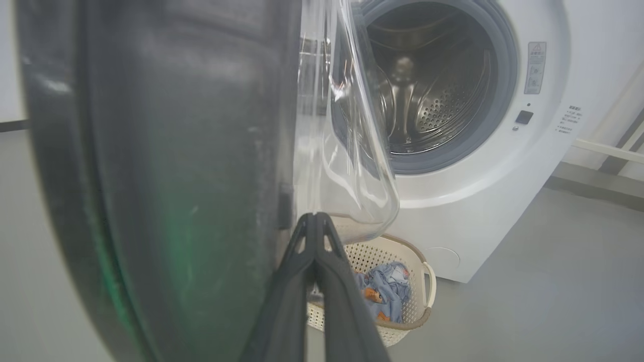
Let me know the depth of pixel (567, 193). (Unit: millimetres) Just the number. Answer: 1127
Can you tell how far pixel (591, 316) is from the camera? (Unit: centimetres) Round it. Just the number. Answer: 60
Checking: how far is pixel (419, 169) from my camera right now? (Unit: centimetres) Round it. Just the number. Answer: 51
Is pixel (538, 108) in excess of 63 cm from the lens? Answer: no
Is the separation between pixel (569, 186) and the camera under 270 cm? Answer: yes
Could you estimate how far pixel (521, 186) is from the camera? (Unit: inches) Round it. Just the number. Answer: 18
